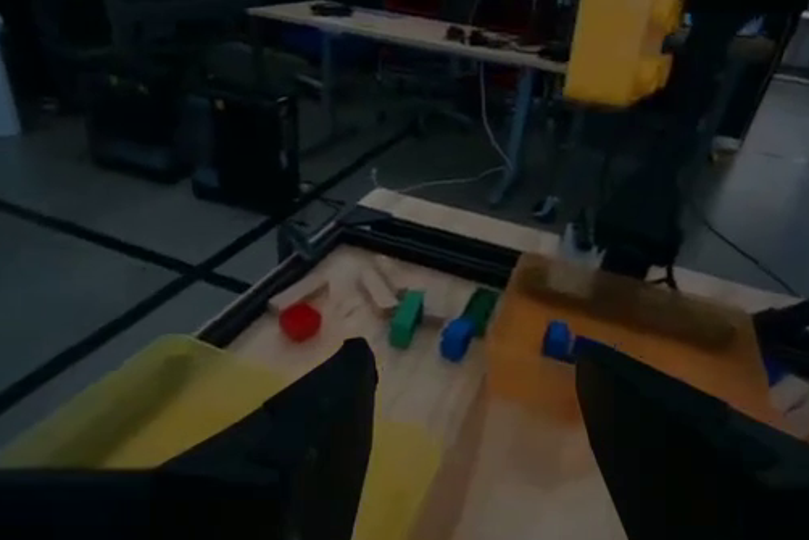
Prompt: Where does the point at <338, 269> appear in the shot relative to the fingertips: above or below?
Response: above

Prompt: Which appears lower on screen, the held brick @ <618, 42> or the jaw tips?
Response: the jaw tips

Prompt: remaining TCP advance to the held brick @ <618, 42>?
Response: 6.4cm

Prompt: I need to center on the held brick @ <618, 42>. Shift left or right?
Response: right

